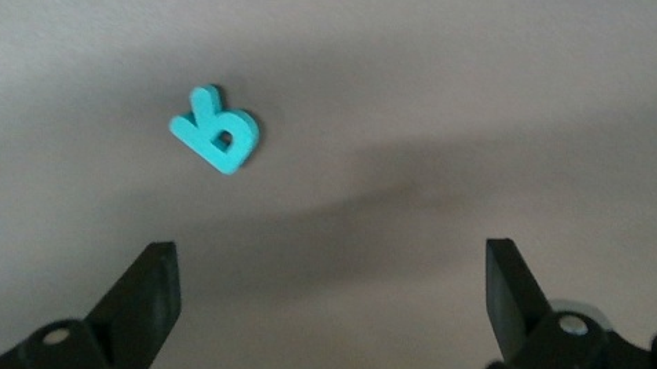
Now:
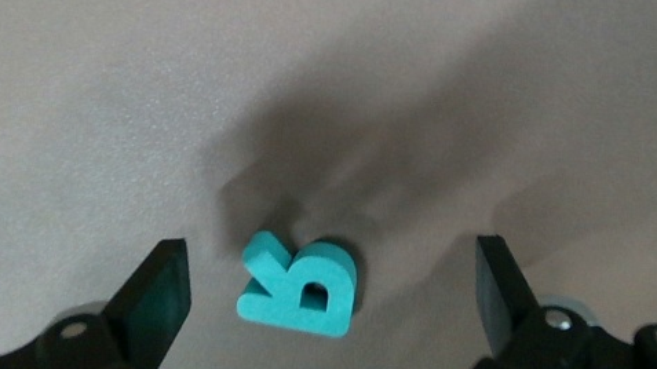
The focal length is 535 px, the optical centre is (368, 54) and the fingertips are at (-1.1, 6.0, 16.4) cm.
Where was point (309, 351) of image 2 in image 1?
[201, 174]
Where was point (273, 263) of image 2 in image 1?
[209, 107]
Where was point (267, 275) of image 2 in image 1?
[201, 112]
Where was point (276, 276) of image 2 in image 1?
[206, 115]
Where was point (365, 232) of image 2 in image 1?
[275, 119]
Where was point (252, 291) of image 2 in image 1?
[186, 117]
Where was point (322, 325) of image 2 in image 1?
[218, 161]
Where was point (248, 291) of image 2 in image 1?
[183, 116]
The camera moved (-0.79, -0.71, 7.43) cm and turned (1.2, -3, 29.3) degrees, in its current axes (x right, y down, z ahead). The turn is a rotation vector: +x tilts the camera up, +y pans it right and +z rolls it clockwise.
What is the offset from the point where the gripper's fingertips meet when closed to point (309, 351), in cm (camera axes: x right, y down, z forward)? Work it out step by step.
In image 1: (201, 174)
Lens distortion: small
Corrected for the turn = (201, 174) rotated by (-1.2, 3, -29.3) degrees = (311, 243)
Disparity in y = 243 - 351 = -108 px
Pixels from centre = 243 - 54 = 189 px
Depth = (focal length · move down - pixels from centre · move ahead) / disparity = (535 · (-0.71) - 189 · 7.43) / (-108) = (-379.85 - 1404.27) / (-108) = -1784.12 / (-108) = 16.5 cm
Right of the camera = (x - centre x) · depth / focal length = (309 - 368) · 16.5 / 535 = -1.8 cm
Down from the camera = (y - centre y) · depth / focal length = (351 - 54) · 16.5 / 535 = 9.2 cm
Offset = (right, down, depth) - fingertips = (-1.8, 9.2, 16.5) - (-1.1, 6.0, 16.4) = (-0.7, 3.2, 0.1) cm
Between the fingers? no
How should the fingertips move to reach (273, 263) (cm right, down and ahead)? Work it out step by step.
In image 1: (209, 107)
Lens distortion: small
Corrected for the turn = (209, 107) rotated by (-1.2, 3, -29.3) degrees = (286, 181)
Disparity in y = 181 - 263 = -82 px
Pixels from centre = 181 - 54 = 127 px
Depth = (focal length · move down - pixels from centre · move ahead) / disparity = (535 · (-0.71) - 127 · 7.43) / (-82) = (-379.85 - 943.61) / (-82) = -1323.46 / (-82) = 16.1 cm
Right of the camera = (x - centre x) · depth / focal length = (273 - 368) · 16.1 / 535 = -2.9 cm
Down from the camera = (y - centre y) · depth / focal length = (263 - 54) · 16.1 / 535 = 6.3 cm
Offset = (right, down, depth) - fingertips = (-2.9, 6.3, 16.1) - (-1.1, 6.0, 16.4) = (-1.8, 0.3, -0.3) cm
Between the fingers? yes
